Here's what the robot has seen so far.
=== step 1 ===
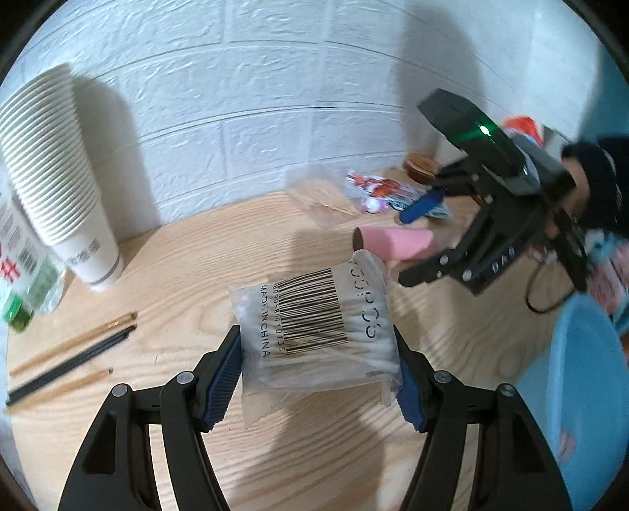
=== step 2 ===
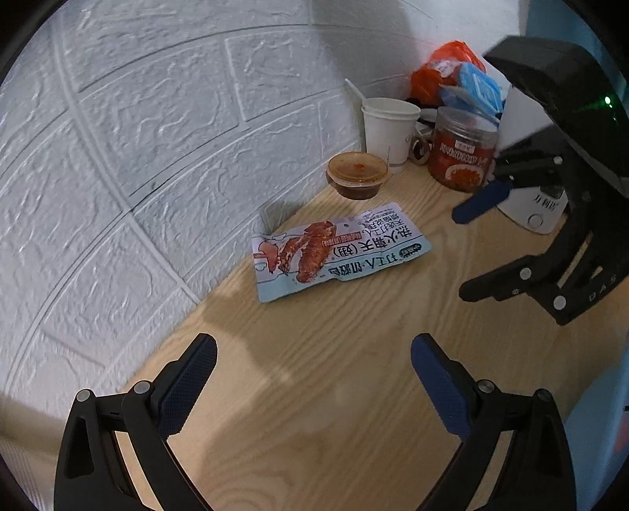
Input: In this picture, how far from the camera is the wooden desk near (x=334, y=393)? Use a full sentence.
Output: The camera is separated from the wooden desk near (x=334, y=393) by 5.6 in.
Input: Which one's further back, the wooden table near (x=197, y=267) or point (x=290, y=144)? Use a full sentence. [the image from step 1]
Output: Measured from the camera, the farther of the wooden table near (x=197, y=267) and point (x=290, y=144) is point (x=290, y=144).
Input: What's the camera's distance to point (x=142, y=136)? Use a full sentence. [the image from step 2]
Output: Judging by eye, point (x=142, y=136) is 3.4 in from the camera.
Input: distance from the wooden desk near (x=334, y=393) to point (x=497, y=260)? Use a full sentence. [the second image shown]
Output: The direct distance between the wooden desk near (x=334, y=393) and point (x=497, y=260) works out to 7.8 in.
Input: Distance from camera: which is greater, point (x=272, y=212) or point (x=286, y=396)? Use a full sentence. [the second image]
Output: Comparing point (x=286, y=396) and point (x=272, y=212), the more distant object is point (x=272, y=212).
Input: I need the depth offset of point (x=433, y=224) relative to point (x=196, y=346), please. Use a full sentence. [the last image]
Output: The depth gap between point (x=196, y=346) and the farther point (x=433, y=224) is 5.4 in.
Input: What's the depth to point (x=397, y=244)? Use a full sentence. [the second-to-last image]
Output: The range from the camera to point (x=397, y=244) is 8.9 in.
